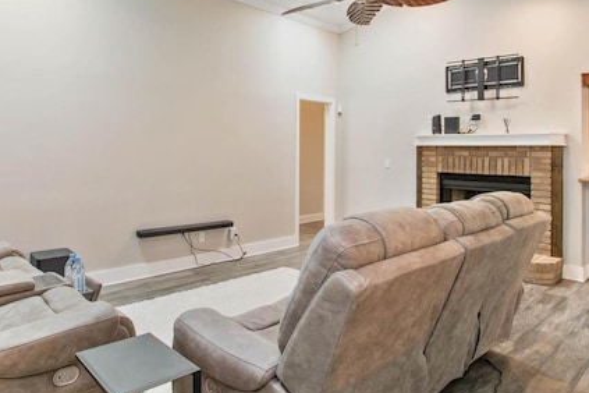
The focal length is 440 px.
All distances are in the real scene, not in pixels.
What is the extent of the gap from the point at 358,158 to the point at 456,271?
4954 mm

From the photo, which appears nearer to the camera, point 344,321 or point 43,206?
point 344,321

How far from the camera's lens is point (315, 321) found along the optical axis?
137 centimetres

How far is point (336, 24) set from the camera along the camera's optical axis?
644 cm

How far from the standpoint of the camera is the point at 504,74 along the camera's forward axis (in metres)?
5.15

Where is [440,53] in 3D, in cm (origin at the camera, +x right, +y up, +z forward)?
(186, 184, 567)

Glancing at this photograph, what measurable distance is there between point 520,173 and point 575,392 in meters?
2.93

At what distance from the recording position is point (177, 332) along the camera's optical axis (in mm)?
1824

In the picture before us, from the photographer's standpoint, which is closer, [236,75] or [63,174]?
[63,174]

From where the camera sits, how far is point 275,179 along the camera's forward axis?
5.88 metres

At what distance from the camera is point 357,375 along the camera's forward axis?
1506 mm

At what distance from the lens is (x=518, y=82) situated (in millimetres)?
5073

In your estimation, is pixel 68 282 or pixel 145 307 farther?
pixel 145 307

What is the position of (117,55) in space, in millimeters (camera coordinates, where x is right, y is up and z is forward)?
(-1752, 1399, 4153)

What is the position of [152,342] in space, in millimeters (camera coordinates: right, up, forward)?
(-512, -517, 1589)

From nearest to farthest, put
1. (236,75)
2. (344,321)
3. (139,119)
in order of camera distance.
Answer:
(344,321) < (139,119) < (236,75)

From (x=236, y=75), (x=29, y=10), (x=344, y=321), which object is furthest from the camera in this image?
(x=236, y=75)

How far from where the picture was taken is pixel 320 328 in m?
1.36

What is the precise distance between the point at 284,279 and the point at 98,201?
2.03 m

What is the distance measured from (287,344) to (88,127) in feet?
11.0

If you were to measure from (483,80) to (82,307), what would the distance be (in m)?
4.97

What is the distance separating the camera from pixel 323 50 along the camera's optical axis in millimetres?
6439

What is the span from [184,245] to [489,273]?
139 inches
